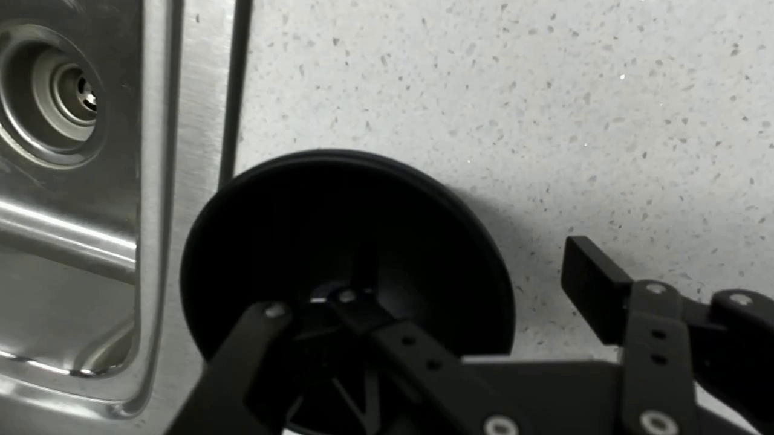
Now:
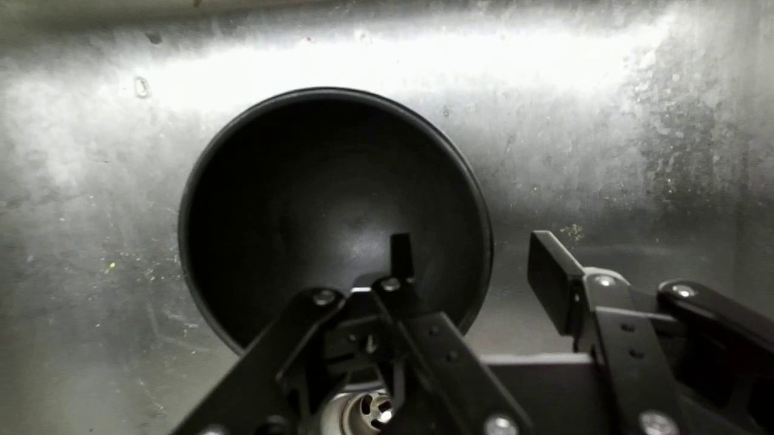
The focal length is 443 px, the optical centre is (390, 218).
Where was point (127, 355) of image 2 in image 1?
out of view
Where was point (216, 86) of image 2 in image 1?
out of view
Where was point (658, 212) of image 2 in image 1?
out of view
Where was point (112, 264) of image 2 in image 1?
out of view
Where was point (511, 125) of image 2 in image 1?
out of view
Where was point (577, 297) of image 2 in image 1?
on the gripper
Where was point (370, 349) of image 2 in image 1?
on the gripper
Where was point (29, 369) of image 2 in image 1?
out of view
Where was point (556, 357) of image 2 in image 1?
on the gripper
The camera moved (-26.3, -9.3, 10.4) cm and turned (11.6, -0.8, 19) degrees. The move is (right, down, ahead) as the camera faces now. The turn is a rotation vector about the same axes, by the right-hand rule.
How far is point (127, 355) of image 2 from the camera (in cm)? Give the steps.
Same point in image 1: out of view, so can't triangulate
Depth ≈ 24.1 cm
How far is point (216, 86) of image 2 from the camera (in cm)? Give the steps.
Same point in image 1: out of view, so can't triangulate
Depth ≈ 20.4 cm
